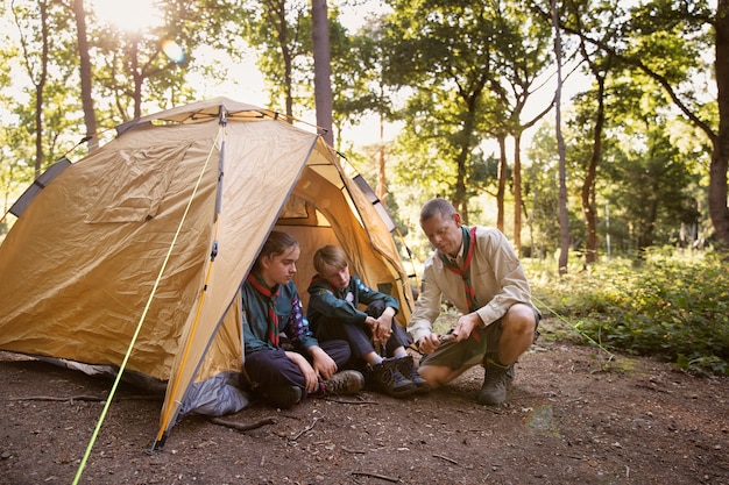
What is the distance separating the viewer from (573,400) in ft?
11.4

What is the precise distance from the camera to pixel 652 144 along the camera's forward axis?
1881 cm

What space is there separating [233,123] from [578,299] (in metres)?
4.98

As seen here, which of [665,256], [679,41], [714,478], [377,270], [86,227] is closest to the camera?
[714,478]

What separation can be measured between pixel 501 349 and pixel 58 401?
9.45 ft

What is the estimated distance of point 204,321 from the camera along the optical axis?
2875 mm

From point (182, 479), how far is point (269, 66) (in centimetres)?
1642

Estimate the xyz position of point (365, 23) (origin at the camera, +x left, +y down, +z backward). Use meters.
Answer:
(-0.02, -7.29, -16.58)

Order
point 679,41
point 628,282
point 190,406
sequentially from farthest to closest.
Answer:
point 679,41
point 628,282
point 190,406

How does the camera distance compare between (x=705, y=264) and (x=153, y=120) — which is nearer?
(x=153, y=120)

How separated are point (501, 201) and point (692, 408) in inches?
509

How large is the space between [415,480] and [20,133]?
23811mm

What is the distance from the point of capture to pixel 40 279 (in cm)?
397

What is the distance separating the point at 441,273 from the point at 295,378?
1.24m

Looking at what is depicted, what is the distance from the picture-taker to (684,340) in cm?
448

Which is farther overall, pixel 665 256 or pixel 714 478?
pixel 665 256

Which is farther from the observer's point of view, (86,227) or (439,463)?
(86,227)

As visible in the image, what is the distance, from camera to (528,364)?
14.8 ft

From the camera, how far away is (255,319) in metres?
3.43

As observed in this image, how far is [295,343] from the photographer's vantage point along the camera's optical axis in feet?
12.0

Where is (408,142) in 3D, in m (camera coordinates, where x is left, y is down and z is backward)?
(-1.62, -3.71, -18.44)

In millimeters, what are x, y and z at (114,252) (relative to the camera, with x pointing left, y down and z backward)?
(1797, 75, -3582)

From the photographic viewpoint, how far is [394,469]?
242cm
